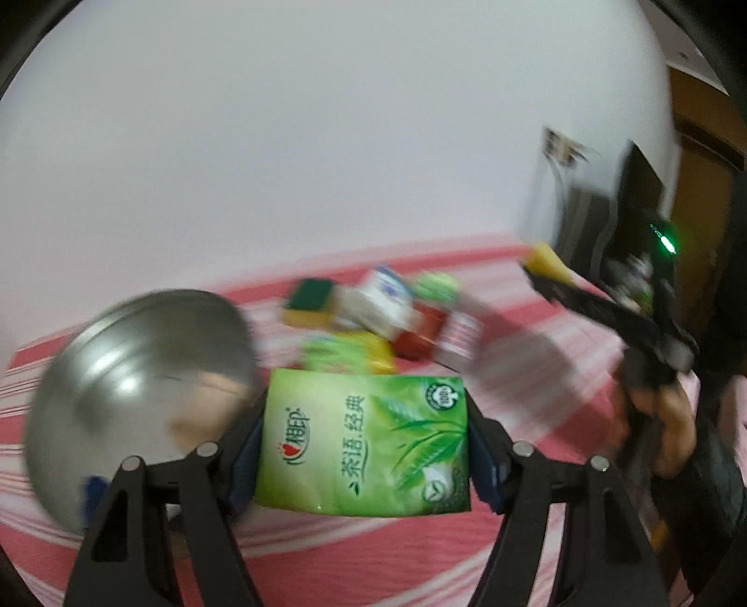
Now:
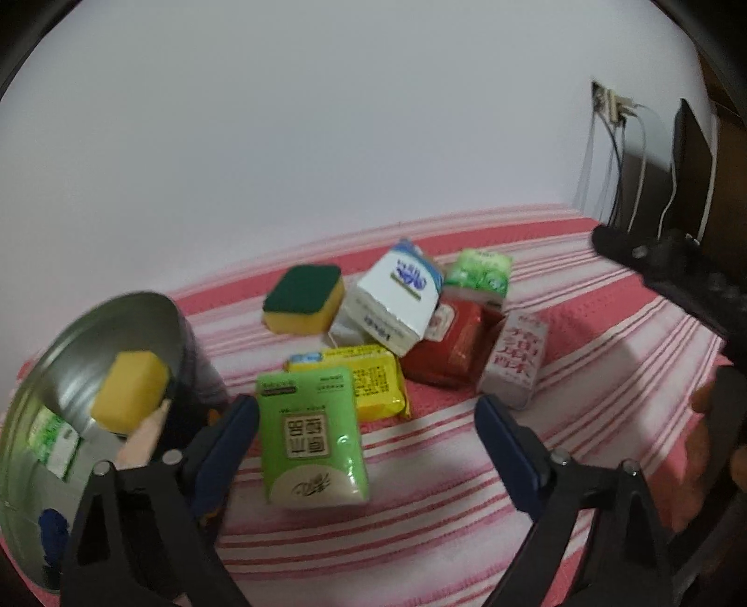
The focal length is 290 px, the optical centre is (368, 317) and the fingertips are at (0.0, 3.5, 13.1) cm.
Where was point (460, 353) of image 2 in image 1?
[425, 338]
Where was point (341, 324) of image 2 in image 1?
[342, 317]
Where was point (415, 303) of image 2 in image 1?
[394, 307]
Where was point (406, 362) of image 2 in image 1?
[389, 342]
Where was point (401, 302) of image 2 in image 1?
[388, 306]
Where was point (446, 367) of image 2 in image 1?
[416, 346]
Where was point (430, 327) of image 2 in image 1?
[404, 322]
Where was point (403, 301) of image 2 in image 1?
[389, 305]
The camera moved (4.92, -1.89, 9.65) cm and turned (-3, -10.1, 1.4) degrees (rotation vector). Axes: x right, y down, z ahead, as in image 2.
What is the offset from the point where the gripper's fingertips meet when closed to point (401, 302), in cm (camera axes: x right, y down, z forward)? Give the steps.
Match in image 1: (388, 306)
Lens distortion: small
Without the rotation = (388, 306) rotated by (3, 10.1, -1.4) degrees = (440, 289)
Disparity in x = 440 − 401 = 39 px
Pixels from centre = 440 − 368 = 72 px
Depth = (focal length × move right − pixels from centre × move ahead) ÷ disparity = (290 × 4.92 − 72 × 9.65) ÷ 39 = (1426.8 − 694.8) ÷ 39 = 732 ÷ 39 = 18.8 cm
Right of the camera = (x − centre x) × depth ÷ focal length = (401 − 368) × 18.8 ÷ 290 = 2.1 cm
Down from the camera = (y − centre y) × depth ÷ focal length = (302 − 317) × 18.8 ÷ 290 = -1.0 cm
Offset = (right, down, depth) − fingertips = (2.1, -1.0, 18.8) − (0.0, 3.5, 13.1) = (2.1, -4.5, 5.7) cm
Would closing now pinch that exact spot? no
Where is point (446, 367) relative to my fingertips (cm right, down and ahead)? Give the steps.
Match in image 1: (416, 346)
Lens distortion: small
Without the rotation = (416, 346) rotated by (3, 10.1, -1.4) degrees = (471, 330)
Disparity in y = 330 − 367 = -37 px
Pixels from centre = 330 − 317 = 13 px
Depth = (focal length × move down − pixels from centre × move ahead) ÷ disparity = (290 × (-1.89) − 13 × 9.65) ÷ (-37) = (-548.1 − 125.45) ÷ (-37) = -673.55 ÷ (-37) = 18.2 cm
Right of the camera ≈ 5.1 cm
Down from the camera ≈ 3.3 cm
Offset = (right, down, depth) − fingertips = (5.1, 3.3, 18.2) − (0.0, 3.5, 13.1) = (5.1, -0.2, 5.1) cm
Would closing now pinch that exact spot? no
